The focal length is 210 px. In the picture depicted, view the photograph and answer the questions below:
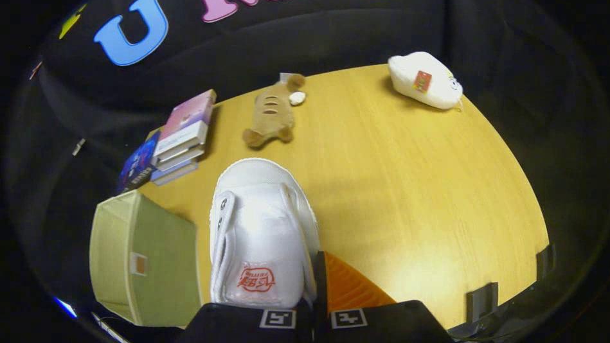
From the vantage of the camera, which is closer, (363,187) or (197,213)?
(363,187)

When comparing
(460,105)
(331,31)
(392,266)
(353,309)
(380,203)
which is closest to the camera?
(353,309)

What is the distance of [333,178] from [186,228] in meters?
0.306

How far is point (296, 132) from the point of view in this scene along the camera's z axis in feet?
1.541

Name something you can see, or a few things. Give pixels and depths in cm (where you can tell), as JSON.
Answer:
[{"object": "table", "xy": [411, 189], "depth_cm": 31.7}, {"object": "white shoe", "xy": [260, 234]}, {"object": "green storage box", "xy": [144, 263]}]

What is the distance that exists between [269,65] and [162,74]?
1.326ft

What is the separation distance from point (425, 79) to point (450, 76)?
0.079 meters

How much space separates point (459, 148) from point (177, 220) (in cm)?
55.9

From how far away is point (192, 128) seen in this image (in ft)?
1.470

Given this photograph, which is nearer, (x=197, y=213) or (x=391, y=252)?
(x=391, y=252)

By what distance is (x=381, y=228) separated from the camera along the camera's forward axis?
11.82 inches

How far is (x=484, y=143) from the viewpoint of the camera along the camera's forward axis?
1.011 feet

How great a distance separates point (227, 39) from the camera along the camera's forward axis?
0.509 m

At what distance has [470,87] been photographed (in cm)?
58.4

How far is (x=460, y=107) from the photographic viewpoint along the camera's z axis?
1.226ft

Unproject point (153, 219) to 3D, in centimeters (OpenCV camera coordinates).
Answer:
(-25.3, 9.2, 27.5)

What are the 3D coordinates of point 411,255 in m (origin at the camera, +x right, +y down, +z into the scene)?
(0.157, 0.144, 0.261)

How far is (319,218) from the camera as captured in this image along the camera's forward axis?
34.2cm
